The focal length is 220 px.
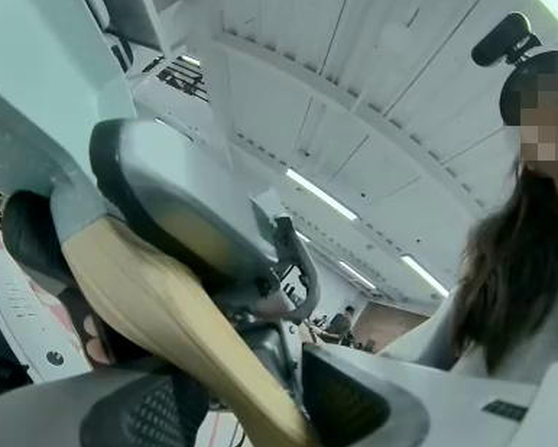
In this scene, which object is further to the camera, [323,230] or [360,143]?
[323,230]

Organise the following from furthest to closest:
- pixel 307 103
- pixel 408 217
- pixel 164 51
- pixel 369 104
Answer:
pixel 408 217
pixel 307 103
pixel 369 104
pixel 164 51

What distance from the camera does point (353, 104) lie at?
1.789 metres

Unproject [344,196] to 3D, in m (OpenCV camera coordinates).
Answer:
(1.118, -0.473, 3.685)

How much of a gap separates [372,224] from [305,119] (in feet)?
7.342

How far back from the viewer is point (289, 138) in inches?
127.14

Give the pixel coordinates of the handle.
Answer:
[187,333]

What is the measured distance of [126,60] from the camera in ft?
3.549

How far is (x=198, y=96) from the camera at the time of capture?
432.1 centimetres

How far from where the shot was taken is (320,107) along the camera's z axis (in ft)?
7.750

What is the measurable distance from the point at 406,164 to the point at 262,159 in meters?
2.578

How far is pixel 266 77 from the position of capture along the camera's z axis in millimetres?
2397

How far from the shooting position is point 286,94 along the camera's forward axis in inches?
97.77

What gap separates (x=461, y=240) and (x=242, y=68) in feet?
11.831

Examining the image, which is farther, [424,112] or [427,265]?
[427,265]

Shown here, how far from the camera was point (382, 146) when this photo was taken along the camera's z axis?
2.275 metres

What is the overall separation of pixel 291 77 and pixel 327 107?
0.524m

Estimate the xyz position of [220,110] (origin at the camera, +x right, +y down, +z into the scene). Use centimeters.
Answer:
(-92.5, -186.8, 332.9)
